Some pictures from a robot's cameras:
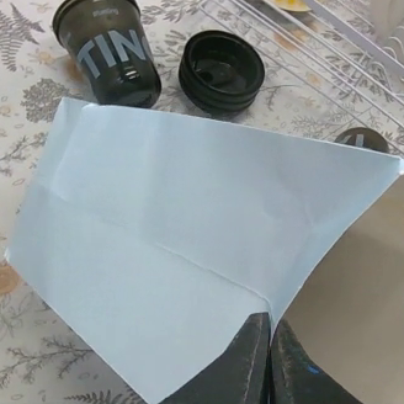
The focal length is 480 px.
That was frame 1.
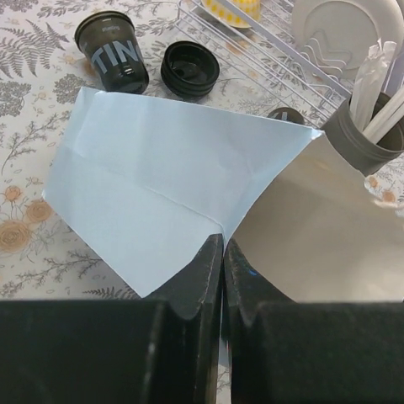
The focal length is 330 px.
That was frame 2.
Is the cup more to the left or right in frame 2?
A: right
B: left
B
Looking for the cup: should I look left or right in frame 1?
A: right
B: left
B
